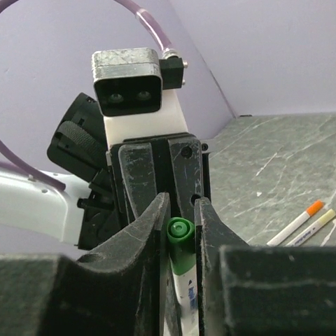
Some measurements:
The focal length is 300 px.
The green cap at 179,233: nearer than 9 mm to the end effector's fingertips?
Answer:
nope
